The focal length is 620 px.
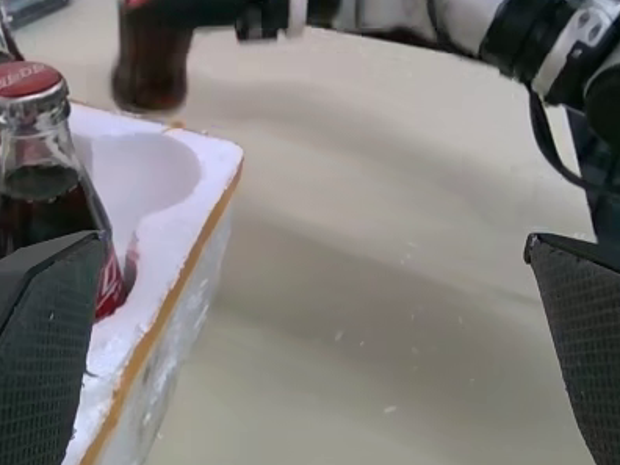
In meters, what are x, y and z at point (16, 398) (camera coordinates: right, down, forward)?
(-0.032, 0.018, 0.066)

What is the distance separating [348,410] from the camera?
12.83 inches

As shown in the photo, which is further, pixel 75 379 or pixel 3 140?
pixel 3 140

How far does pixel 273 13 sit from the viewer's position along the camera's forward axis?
345 mm

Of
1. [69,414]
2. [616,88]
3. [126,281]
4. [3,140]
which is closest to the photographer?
[69,414]

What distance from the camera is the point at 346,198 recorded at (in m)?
0.467

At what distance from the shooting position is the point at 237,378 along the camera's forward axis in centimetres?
33.0

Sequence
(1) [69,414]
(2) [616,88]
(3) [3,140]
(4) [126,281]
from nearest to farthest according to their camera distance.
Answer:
(1) [69,414], (3) [3,140], (4) [126,281], (2) [616,88]

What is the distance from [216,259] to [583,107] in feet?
0.740

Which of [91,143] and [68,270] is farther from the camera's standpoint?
[91,143]

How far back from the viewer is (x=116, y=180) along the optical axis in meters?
0.315

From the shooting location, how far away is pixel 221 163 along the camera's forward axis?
0.311 meters

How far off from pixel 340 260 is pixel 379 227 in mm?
49

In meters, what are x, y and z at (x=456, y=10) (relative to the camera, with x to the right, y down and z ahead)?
(0.085, -0.130, 0.361)

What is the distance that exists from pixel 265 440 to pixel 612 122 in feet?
0.812

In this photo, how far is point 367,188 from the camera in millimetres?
481

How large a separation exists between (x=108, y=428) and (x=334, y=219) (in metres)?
0.260

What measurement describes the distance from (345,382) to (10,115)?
8.77 inches

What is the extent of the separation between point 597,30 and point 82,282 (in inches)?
13.25

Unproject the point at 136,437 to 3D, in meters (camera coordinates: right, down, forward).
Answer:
(-0.073, 0.086, 0.257)

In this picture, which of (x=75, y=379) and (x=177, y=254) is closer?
(x=75, y=379)

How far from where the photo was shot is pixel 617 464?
0.083 metres

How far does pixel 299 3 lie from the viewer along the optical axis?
1.134 ft
